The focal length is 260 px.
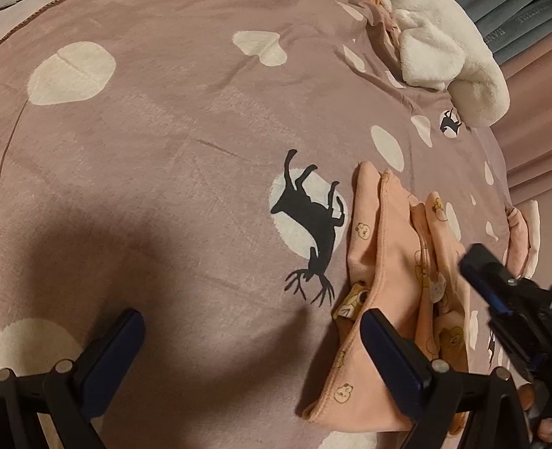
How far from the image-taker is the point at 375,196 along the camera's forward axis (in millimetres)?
205

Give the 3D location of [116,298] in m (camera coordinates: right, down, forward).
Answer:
(-0.069, 0.032, 0.094)

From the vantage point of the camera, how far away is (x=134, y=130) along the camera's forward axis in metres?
0.121

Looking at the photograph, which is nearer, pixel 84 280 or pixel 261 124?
pixel 84 280

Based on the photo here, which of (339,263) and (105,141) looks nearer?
(105,141)

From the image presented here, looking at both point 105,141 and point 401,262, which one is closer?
point 105,141

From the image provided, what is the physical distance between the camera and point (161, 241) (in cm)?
11.3

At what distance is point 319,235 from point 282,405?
0.110 metres

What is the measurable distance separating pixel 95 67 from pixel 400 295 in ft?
0.847

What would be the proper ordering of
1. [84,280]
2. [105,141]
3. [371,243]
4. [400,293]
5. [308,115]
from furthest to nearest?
[308,115] → [371,243] → [400,293] → [105,141] → [84,280]

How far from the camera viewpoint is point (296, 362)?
0.431ft

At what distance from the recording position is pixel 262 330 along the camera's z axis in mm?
127

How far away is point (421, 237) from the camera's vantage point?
20.1cm

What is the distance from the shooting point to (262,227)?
0.147m

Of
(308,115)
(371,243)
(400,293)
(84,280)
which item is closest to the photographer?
(84,280)

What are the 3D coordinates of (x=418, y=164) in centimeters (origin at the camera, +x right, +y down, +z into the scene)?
(20.7, -8.8, 32.7)

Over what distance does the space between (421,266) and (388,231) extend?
0.134 ft

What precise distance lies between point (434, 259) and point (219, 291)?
175 mm

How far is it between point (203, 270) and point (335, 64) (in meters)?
0.306

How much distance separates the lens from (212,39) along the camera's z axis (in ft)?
0.594

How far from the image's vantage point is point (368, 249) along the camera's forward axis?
0.590 feet

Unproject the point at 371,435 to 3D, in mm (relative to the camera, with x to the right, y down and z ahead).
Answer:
(78, 159, 139)

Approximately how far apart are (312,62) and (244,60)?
4.00 inches
